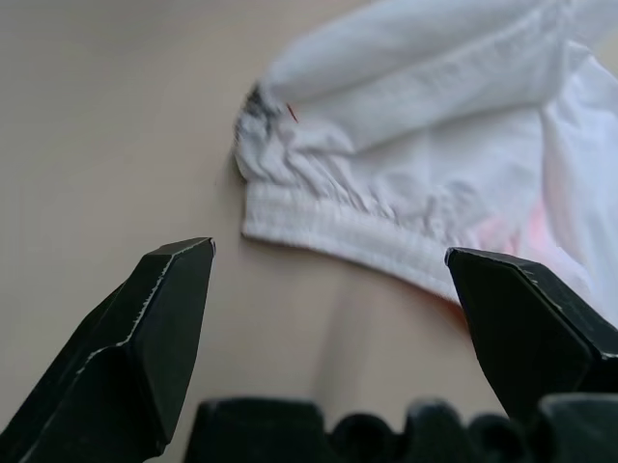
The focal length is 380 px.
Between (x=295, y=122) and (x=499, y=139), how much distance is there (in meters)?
0.14

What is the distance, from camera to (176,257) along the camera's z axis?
0.244ft

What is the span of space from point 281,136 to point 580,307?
0.13 m

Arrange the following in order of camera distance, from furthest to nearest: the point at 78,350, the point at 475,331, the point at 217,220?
the point at 217,220, the point at 475,331, the point at 78,350

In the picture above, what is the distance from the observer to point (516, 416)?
7.2 cm

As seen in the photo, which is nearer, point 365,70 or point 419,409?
point 419,409

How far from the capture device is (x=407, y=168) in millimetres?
196

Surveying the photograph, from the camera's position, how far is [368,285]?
0.599 ft

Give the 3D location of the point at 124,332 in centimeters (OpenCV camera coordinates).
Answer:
(-2.7, 1.6, 5.7)

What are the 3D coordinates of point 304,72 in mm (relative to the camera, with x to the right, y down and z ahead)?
(1, -64, 157)

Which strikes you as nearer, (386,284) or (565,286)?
(565,286)

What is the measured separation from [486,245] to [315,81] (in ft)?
0.42

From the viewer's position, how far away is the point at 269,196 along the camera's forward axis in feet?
0.56

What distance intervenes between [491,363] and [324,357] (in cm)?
9.3

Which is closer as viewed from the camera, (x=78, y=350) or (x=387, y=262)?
(x=78, y=350)

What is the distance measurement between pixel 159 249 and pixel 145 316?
0.03m

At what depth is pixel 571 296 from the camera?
0.213 feet

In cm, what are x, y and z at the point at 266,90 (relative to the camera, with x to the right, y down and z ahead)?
(-1.5, -5.8, 15.8)

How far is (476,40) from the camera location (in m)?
0.17

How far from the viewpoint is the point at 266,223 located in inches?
6.56

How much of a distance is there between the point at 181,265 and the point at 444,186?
6.43 inches

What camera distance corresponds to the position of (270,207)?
16.9 cm

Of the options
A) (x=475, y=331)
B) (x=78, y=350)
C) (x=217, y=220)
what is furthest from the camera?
(x=217, y=220)
